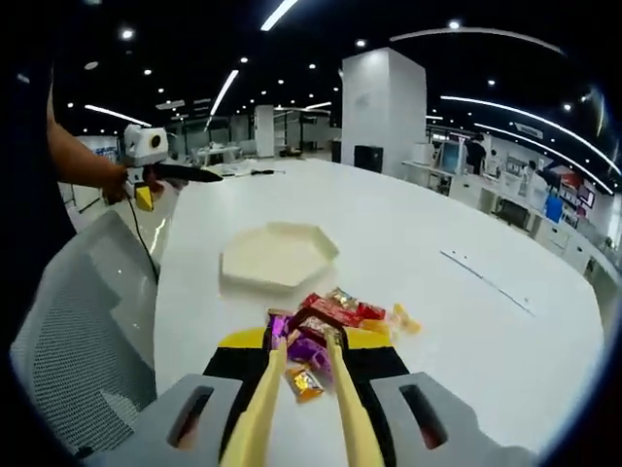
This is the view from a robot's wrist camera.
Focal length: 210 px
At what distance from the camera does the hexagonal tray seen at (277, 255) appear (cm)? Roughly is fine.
39 centimetres
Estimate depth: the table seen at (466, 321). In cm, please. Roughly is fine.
23 centimetres
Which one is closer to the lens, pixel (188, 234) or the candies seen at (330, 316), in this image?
the candies seen at (330, 316)
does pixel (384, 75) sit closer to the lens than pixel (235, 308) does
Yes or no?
no
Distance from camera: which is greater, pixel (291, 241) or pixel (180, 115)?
pixel (180, 115)
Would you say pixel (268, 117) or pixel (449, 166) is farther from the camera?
pixel (268, 117)
